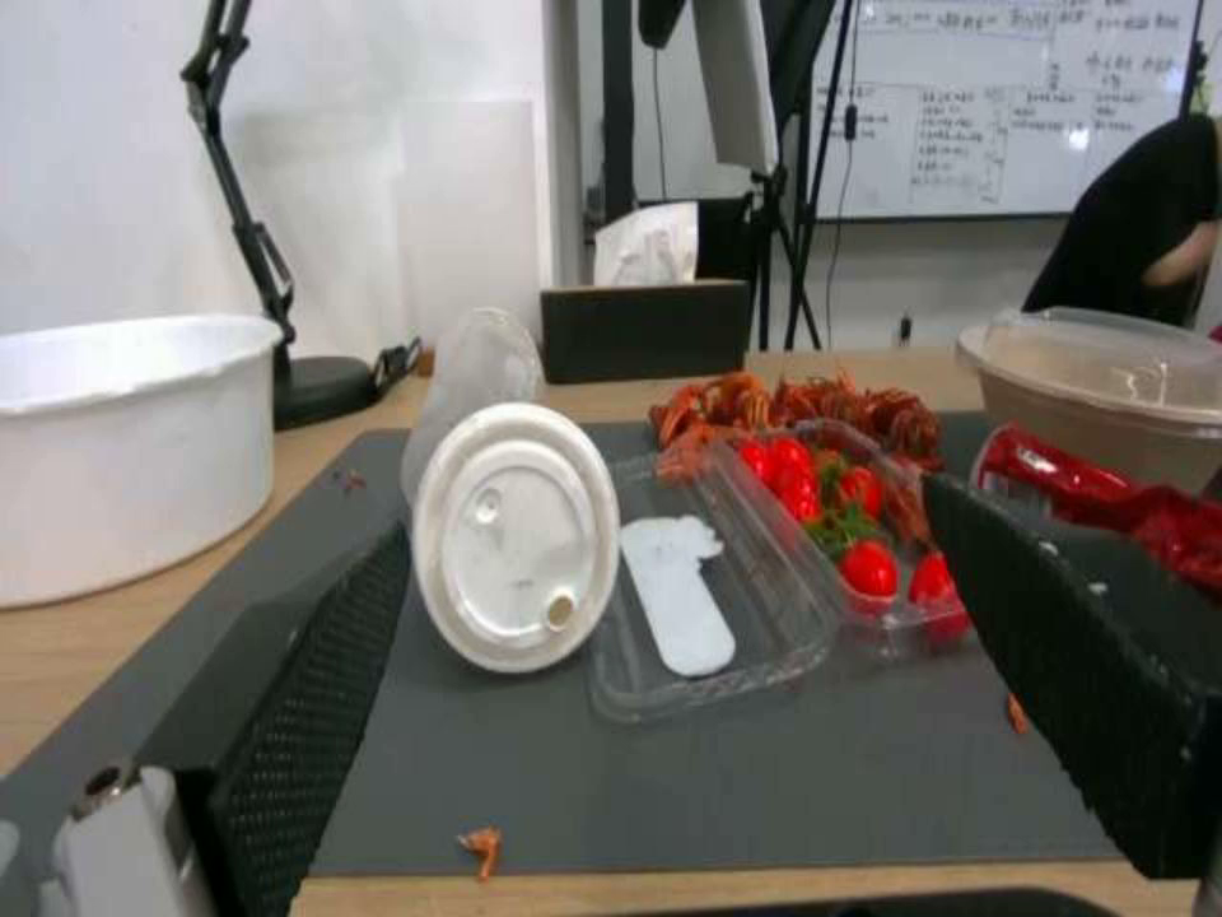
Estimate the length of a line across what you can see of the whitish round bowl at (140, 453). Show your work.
Actual span ≈ 17.7 cm
Edges: (140, 320), (140, 575)
Span in the image = 575 − 320 = 255 px
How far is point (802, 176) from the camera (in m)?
2.305
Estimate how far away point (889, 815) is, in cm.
21.5
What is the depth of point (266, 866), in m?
0.073
